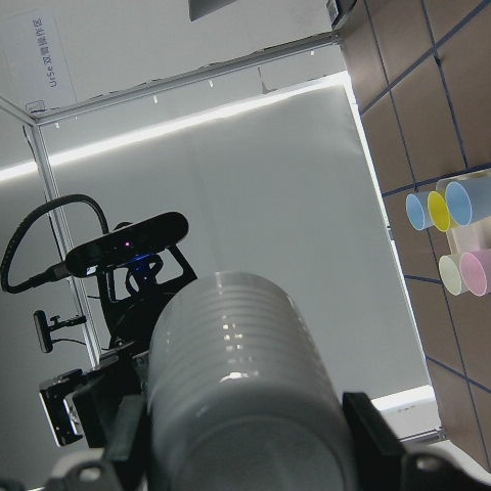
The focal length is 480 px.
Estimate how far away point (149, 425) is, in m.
0.139
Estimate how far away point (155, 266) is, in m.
0.319
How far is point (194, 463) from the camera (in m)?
0.121
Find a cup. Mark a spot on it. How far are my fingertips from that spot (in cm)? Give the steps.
Where the fingertips would meet: at (244, 416), depth ≈ 16.0 cm
Cup: at (477, 198), depth ≈ 75.0 cm
Ahead = object depth - fingertip depth = 75.0 - 16.0 = 59.0 cm
Right of the fingertips ≈ 41.1 cm
Down from the fingertips ≈ -13.1 cm
Distance = √(ahead² + right² + down²) = √(59.0² + 41.1² + (-13.1)²) = 73.1 cm
